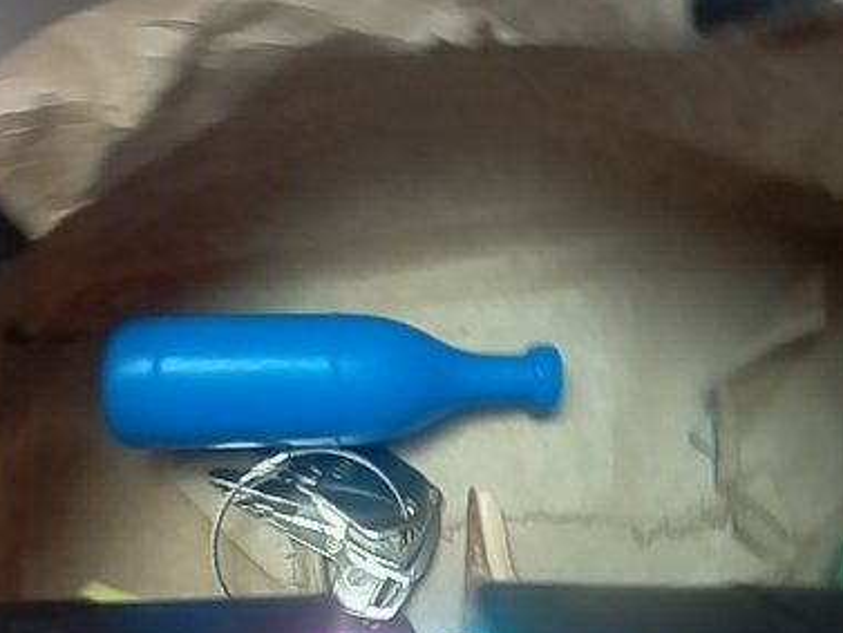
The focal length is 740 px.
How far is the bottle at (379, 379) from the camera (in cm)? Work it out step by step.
Actual size ≈ 11.3 cm
Edges: (103, 384), (561, 376)
Apparent size = √((561 - 103)² + (384 - 376)²) = 458 px
Depth = focal length × actual size / apparent size = 740 × 11.3 / 458 = 18.3 cm
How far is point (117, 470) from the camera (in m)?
0.205
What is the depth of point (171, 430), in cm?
17.6
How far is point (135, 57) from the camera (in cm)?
12.6
